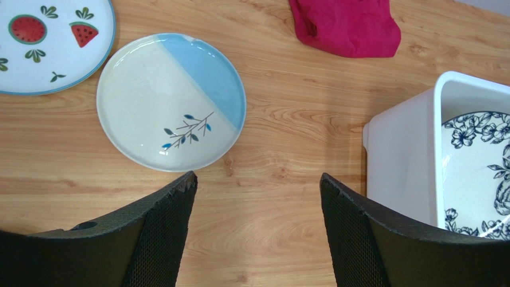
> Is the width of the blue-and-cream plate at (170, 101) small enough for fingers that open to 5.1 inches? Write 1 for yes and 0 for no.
0
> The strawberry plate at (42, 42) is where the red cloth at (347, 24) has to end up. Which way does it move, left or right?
left
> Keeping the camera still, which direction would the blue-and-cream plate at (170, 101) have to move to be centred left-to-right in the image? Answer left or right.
right
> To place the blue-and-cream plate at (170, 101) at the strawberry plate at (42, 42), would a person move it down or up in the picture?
up
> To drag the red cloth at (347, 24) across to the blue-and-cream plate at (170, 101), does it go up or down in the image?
down
